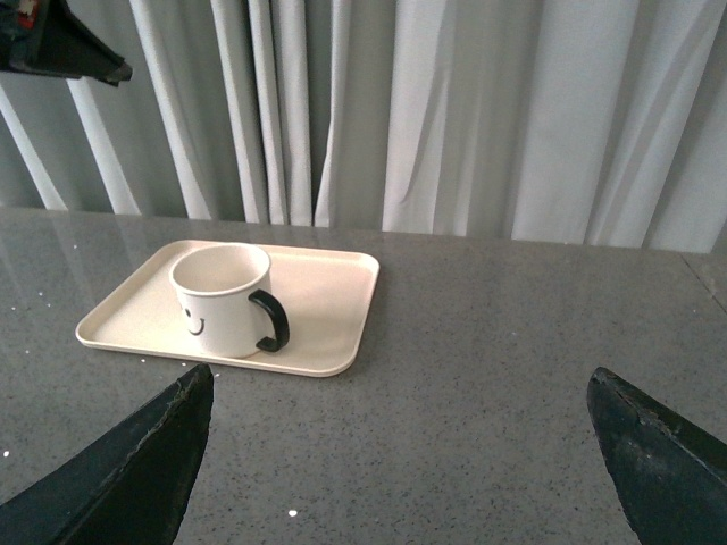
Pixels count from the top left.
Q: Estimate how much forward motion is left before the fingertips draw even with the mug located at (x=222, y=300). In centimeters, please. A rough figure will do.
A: 26 cm
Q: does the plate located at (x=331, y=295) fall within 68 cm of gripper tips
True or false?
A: True
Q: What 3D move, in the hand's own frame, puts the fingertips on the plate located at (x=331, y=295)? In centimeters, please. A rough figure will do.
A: 5 cm to the left; 22 cm down; 39 cm forward
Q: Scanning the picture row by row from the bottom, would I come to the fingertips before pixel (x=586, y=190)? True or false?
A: True
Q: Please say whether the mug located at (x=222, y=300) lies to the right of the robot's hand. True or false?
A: False
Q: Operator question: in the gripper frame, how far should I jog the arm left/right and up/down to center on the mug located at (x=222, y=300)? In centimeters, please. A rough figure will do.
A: 14 cm to the left; 15 cm down
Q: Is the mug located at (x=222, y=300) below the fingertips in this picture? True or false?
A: False
